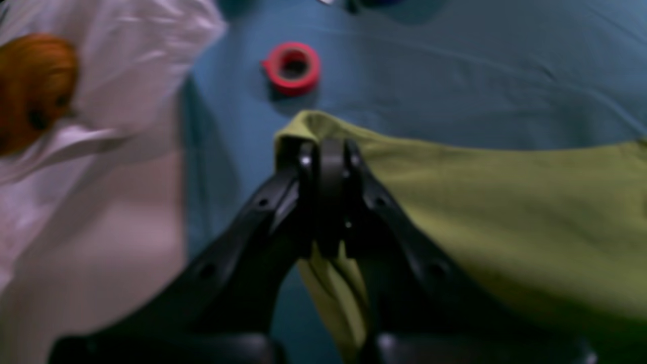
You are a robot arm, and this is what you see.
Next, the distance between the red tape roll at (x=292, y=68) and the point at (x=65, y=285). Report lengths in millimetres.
263
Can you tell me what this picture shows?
A black gripper is over an olive-green cloth on a blue-grey surface, with a red ring-shaped roll nearby and a blurry orange-brown object on whitish material at the left.
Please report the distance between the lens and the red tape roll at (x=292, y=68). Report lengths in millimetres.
260
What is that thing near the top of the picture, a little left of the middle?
It's a small red ring that looks like a roll of tape.
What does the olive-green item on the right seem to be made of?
Fabric
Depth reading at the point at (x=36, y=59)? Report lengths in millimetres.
195
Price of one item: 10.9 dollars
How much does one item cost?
10.9 dollars
